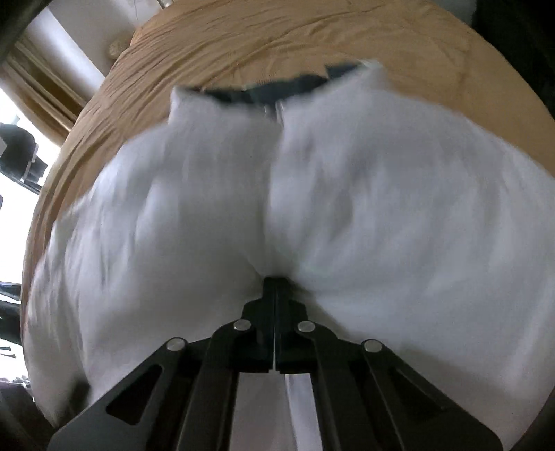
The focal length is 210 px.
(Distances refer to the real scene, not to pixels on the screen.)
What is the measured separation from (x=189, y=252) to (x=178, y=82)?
0.304 m

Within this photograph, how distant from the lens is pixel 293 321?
84mm

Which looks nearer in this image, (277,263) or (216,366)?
(216,366)

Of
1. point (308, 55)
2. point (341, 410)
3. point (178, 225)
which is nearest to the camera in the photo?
point (341, 410)

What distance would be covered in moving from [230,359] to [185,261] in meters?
0.068

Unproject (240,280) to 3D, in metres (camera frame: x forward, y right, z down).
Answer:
(0.116, -0.019, 0.025)

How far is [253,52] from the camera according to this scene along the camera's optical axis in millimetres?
236

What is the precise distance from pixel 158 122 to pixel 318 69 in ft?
0.707

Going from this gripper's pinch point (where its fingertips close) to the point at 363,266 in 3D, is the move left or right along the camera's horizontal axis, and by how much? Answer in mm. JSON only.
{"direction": "right", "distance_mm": 48}

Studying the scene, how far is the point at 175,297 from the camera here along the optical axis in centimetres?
11.3

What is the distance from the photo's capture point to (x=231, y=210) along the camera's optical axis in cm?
12.0

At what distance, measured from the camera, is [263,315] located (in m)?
0.089

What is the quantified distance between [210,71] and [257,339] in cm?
34.0

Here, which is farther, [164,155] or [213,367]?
[164,155]

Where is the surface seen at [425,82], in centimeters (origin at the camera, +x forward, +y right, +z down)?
(16.0, 18.2, -18.4)

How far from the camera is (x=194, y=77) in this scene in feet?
0.811

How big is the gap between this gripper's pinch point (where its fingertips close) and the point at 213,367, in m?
0.074

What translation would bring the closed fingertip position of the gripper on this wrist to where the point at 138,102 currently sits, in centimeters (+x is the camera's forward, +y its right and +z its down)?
(13.5, -23.6, -26.5)

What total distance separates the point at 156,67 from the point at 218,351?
20.57 inches

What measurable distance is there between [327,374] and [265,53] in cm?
35.6

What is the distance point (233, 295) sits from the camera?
115mm

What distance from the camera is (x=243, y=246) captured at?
0.117 metres

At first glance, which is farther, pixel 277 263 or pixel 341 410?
pixel 277 263

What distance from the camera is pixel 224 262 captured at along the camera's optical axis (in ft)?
0.382

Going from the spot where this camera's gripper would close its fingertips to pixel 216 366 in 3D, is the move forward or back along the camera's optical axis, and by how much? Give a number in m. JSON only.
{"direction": "back", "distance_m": 0.070}

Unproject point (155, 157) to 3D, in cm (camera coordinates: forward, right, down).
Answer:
(12.2, -8.0, -5.2)

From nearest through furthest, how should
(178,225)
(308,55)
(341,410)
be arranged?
1. (341,410)
2. (178,225)
3. (308,55)
